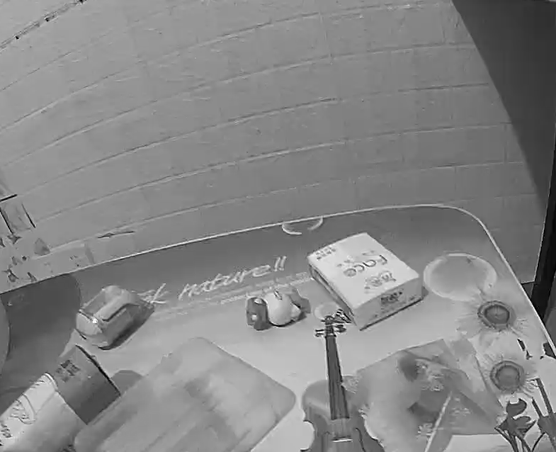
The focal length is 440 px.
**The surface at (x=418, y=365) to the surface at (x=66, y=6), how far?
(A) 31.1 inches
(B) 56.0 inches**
(A) 31.1 inches

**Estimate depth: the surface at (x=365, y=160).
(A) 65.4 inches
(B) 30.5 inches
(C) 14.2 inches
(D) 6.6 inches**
(B) 30.5 inches

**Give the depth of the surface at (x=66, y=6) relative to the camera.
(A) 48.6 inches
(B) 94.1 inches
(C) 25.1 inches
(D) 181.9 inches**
(C) 25.1 inches

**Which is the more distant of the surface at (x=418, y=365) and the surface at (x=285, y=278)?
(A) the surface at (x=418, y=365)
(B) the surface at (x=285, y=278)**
(B) the surface at (x=285, y=278)

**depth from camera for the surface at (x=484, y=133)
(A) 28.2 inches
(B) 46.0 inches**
(A) 28.2 inches

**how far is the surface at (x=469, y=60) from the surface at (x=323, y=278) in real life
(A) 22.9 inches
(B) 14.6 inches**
(A) 22.9 inches

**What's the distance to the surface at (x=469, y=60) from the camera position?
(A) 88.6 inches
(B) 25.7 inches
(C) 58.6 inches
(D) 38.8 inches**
(B) 25.7 inches

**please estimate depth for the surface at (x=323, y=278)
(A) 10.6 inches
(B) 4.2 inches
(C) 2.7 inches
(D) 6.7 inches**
(A) 10.6 inches

